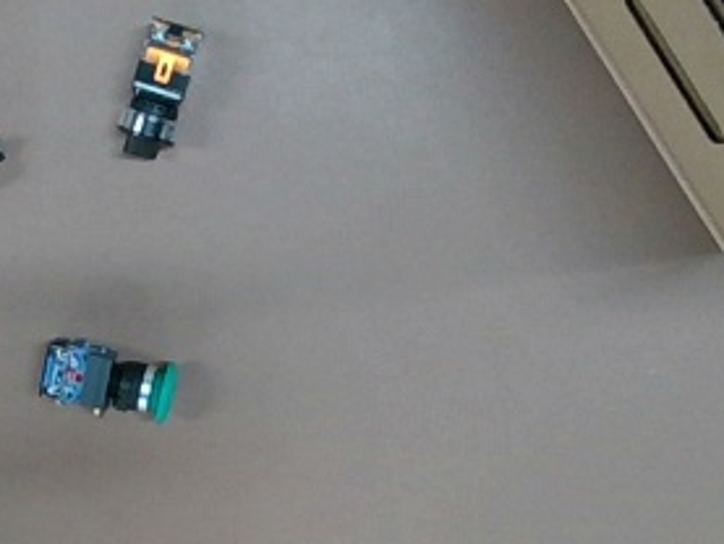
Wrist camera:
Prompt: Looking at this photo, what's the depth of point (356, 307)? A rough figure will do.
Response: approximately 24 inches

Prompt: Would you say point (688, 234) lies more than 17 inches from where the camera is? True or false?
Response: true

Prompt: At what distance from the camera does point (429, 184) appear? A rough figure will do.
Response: approximately 24 inches

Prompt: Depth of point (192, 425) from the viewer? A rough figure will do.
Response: approximately 24 inches

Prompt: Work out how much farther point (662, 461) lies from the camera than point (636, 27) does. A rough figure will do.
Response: approximately 4 inches

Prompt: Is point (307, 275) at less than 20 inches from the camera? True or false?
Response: false

